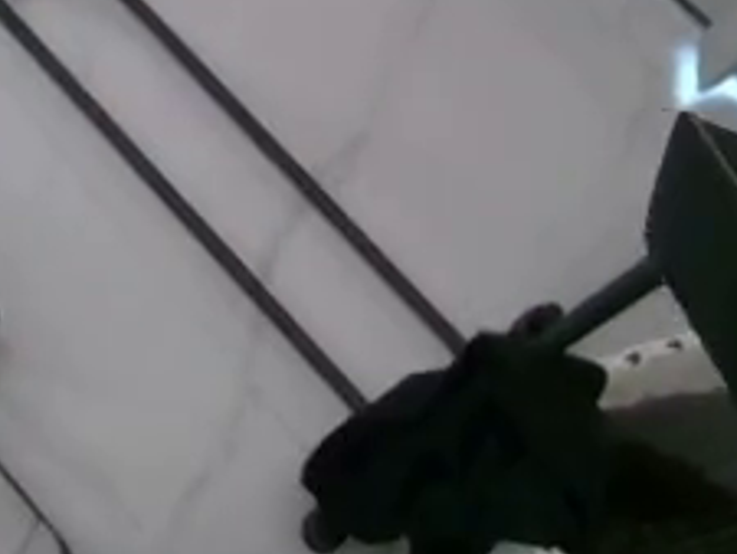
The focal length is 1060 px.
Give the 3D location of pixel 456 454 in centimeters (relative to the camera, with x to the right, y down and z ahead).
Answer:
(5.1, 10.8, 68.7)

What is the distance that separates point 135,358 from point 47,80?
1.127 ft

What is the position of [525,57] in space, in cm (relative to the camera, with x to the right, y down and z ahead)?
(20.5, -29.6, 145.2)

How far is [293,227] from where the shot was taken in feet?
3.946

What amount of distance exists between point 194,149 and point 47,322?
275mm

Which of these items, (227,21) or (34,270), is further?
(227,21)

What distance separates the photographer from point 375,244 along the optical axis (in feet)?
4.040

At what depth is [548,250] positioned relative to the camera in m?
1.334

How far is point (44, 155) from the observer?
1118 millimetres

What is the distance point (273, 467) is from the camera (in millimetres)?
1082

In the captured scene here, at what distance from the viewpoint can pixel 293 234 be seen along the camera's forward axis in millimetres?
1199

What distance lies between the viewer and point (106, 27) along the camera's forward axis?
1.214 metres

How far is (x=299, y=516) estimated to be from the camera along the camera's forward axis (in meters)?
1.072

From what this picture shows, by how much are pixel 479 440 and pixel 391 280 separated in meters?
0.548

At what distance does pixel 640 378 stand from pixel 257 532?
0.440 m

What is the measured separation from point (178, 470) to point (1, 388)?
0.191 meters

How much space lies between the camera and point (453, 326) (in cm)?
122.4

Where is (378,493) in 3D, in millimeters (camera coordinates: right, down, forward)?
(3, 145, 742)

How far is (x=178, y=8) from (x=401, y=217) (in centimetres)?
37.4
